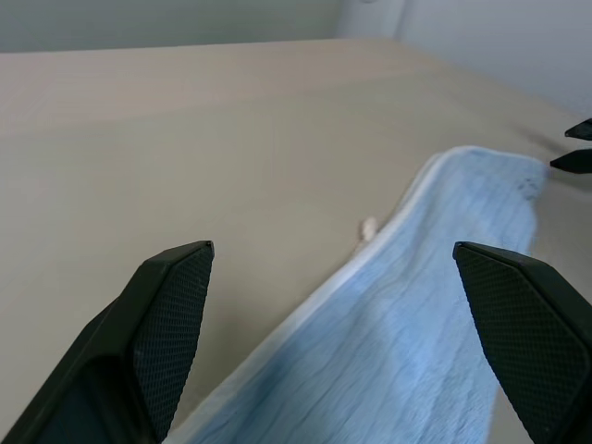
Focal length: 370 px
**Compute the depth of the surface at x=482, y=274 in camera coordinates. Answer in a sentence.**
Its depth is about 8.9 centimetres.

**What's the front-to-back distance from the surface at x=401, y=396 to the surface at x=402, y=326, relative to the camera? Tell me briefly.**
Looks like 2.7 centimetres.

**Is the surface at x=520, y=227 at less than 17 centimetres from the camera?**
No.

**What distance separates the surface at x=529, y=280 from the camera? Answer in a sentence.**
The camera is 7.2 centimetres from the surface at x=529, y=280.

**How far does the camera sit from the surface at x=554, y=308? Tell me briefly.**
Maybe 6.5 centimetres.

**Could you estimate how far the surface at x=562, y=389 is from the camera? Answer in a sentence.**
I'd say 6.2 centimetres.

